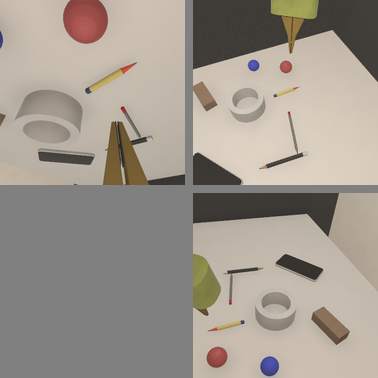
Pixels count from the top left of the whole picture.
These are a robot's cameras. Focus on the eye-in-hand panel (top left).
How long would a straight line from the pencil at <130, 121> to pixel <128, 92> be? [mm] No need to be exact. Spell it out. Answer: Seventy-seven millimetres
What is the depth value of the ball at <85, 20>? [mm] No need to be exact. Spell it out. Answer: One hundred thirty-one millimetres
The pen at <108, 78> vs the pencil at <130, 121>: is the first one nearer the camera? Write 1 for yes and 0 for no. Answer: 1
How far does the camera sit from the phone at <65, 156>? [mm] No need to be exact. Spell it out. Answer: Four hundred thirty-nine millimetres
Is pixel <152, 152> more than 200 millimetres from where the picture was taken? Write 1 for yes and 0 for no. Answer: 1
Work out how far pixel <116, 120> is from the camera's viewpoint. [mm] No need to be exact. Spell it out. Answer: Three hundred eleven millimetres
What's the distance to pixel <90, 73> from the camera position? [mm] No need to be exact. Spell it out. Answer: Two hundred twenty-five millimetres
